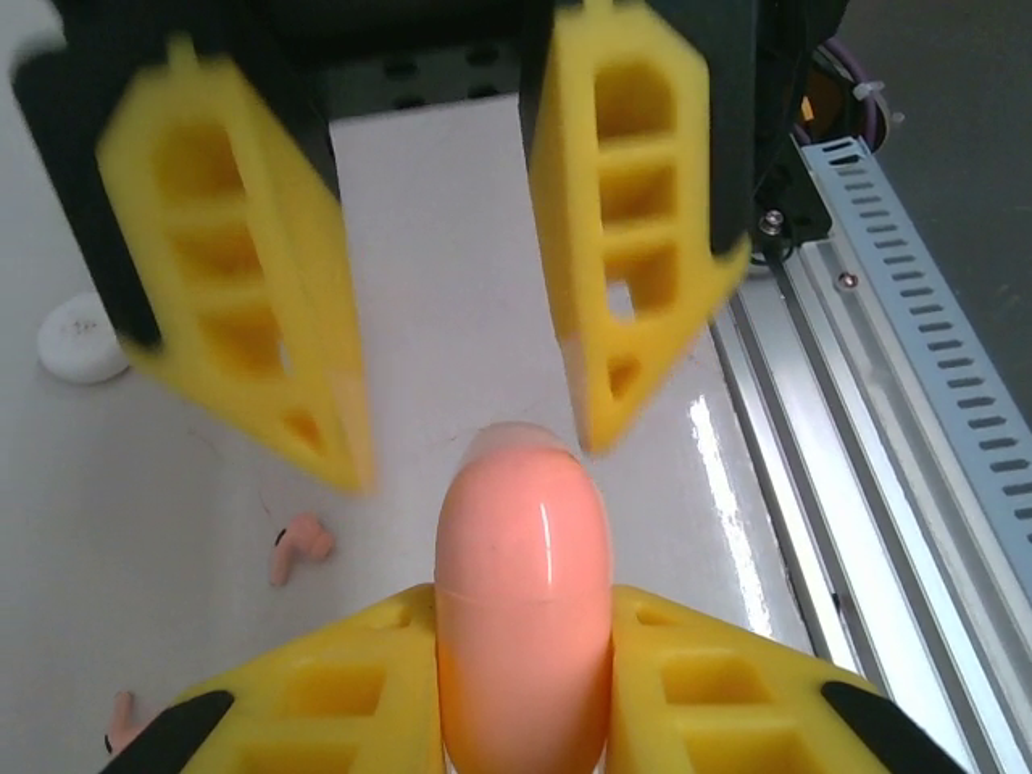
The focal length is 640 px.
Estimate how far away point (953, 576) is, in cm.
26.9
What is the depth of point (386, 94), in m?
0.12
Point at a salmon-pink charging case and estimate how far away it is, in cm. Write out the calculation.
Position in the image: (526, 599)
Endpoints: (436, 599), (611, 599)
Span in pixels = 611 − 436 = 175 px
Actual span ≈ 2.0 cm
Depth = focal length × actual span / span in pixels = 640 × 2.0 / 175 = 7.3 cm
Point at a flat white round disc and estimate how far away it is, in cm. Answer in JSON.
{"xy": [81, 342], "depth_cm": 31.2}
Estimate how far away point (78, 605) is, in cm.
27.3
